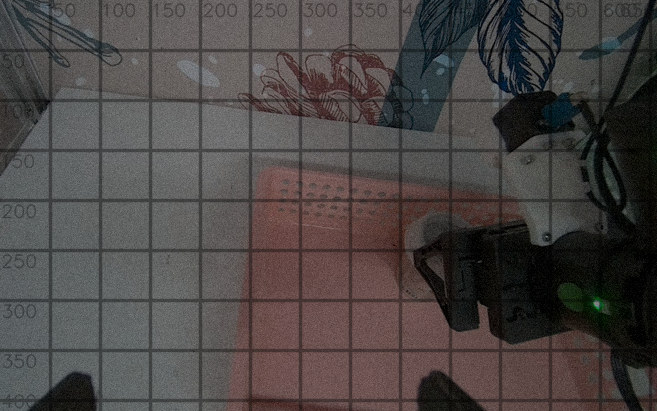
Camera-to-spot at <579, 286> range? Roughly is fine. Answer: Approximately 215 mm.
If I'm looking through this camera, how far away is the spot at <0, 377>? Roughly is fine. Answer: Approximately 271 mm.
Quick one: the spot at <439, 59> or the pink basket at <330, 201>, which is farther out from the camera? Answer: The spot at <439, 59>.
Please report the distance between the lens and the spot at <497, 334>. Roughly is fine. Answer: Approximately 240 mm.
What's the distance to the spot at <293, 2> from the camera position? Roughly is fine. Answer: Approximately 431 mm.
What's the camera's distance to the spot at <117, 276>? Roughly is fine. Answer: Approximately 343 mm.
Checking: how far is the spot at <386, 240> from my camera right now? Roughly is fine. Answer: Approximately 445 mm.
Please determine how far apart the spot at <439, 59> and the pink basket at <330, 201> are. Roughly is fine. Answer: Approximately 258 mm.
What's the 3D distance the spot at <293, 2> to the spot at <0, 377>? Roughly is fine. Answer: Approximately 488 mm.
